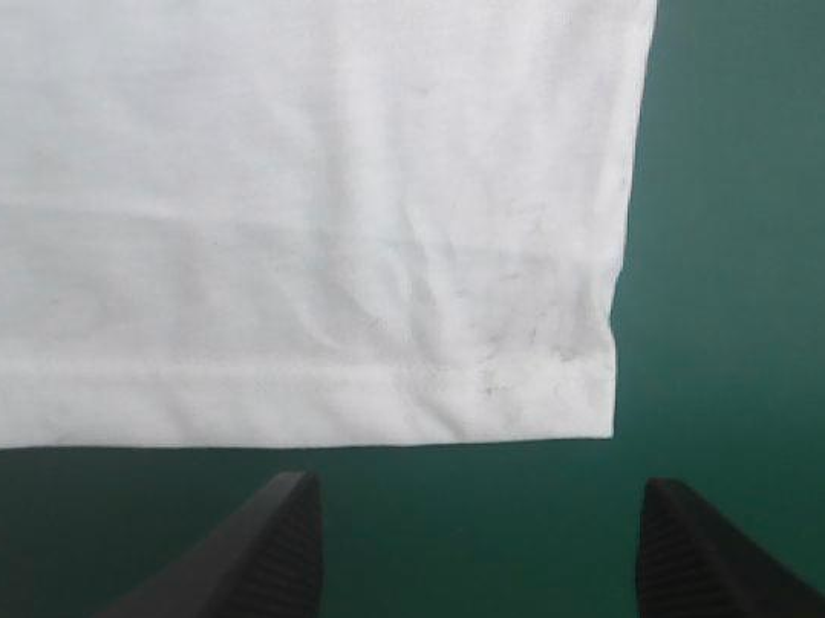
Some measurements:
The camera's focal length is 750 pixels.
| required lateral move for the cloth at (x=285, y=222) | Left |
| the cloth at (x=285, y=222) forward offset from the gripper tips along the tool axis | 79 millimeters |
| vertical gripper jog to the cloth at (x=285, y=222) in wrist frame | Up 33 millimeters |
